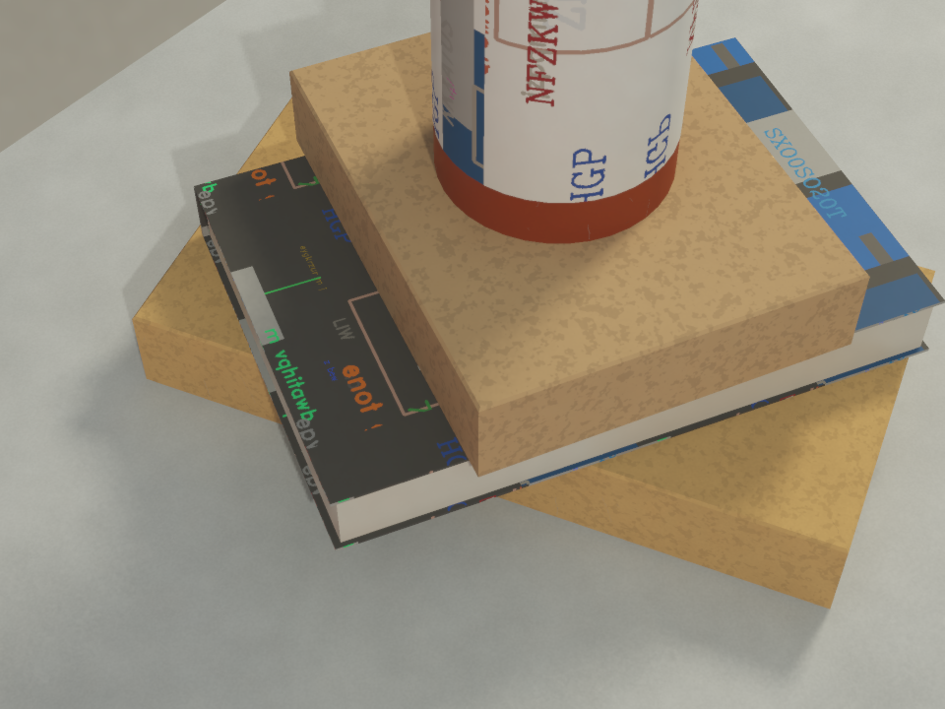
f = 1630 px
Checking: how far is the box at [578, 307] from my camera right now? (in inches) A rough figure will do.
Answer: Maybe 16 inches.
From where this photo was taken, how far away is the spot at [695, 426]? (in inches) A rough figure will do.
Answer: About 18 inches from the camera.
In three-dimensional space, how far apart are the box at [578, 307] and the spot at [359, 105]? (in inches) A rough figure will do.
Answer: Roughly 4 inches.
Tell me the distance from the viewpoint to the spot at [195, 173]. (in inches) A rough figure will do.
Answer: Roughly 22 inches.
